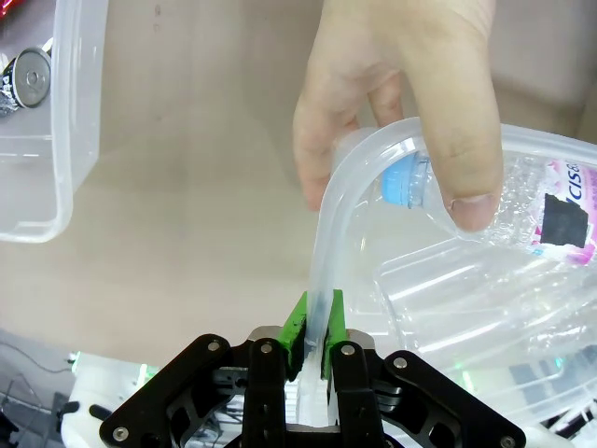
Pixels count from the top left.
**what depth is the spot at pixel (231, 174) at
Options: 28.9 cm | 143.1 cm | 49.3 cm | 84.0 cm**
28.9 cm

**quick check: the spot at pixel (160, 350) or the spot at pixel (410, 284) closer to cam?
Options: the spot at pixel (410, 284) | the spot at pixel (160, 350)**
the spot at pixel (410, 284)

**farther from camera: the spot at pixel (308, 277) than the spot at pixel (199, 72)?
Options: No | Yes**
Yes

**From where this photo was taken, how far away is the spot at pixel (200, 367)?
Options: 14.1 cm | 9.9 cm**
9.9 cm

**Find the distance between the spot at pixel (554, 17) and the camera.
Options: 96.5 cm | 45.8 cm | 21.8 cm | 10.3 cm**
21.8 cm

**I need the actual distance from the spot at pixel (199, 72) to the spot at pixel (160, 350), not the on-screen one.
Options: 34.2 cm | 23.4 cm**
34.2 cm

